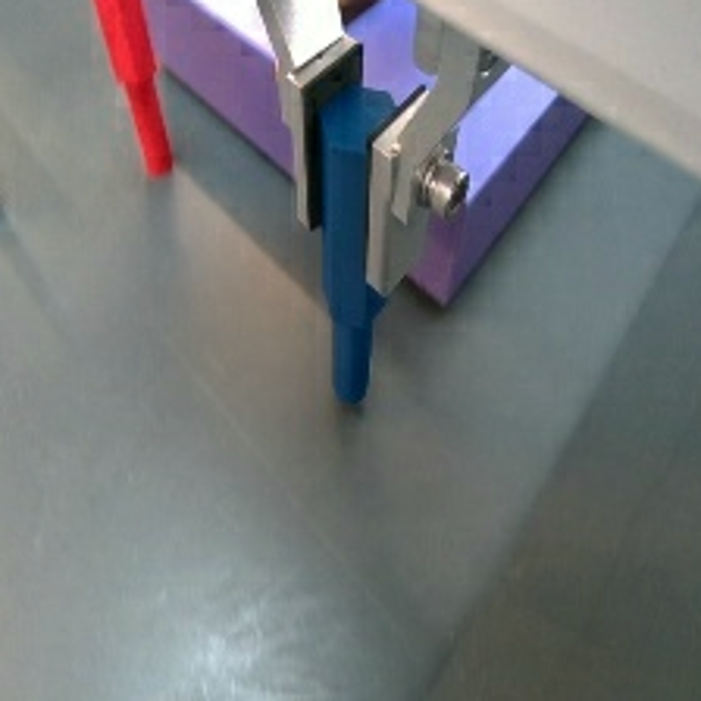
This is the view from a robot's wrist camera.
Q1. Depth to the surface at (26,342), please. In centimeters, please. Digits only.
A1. 21.8

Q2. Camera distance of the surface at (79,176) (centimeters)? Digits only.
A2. 26.6

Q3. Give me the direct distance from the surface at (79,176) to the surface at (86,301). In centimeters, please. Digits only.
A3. 7.1

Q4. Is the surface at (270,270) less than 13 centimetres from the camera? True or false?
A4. False.

